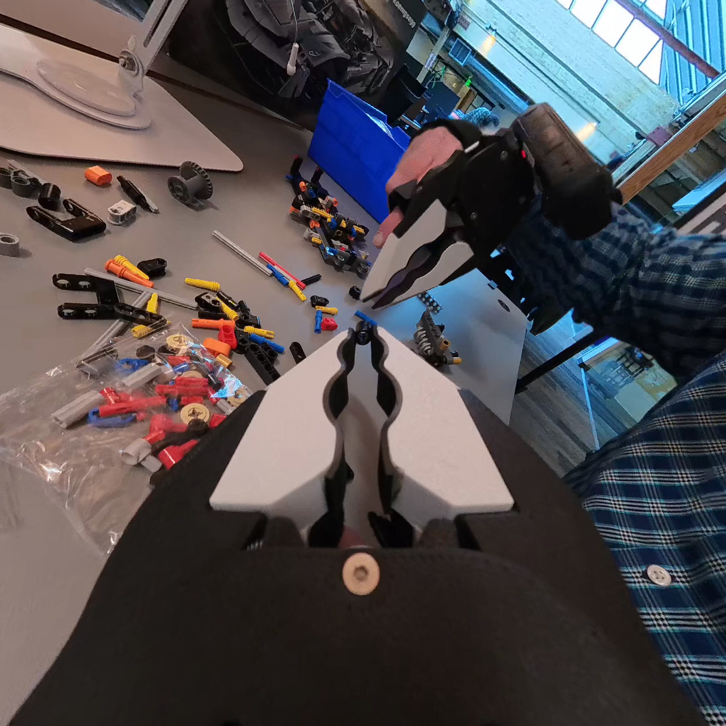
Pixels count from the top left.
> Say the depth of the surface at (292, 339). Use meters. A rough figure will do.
approximately 0.23 m
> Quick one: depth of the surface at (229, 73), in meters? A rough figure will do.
approximately 0.48 m
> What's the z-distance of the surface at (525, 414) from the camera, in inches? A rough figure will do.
approximately 86 in
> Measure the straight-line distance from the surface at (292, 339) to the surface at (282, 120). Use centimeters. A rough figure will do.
approximately 55 cm
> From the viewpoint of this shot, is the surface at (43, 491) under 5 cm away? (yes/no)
no
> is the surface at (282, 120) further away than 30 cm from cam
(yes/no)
yes
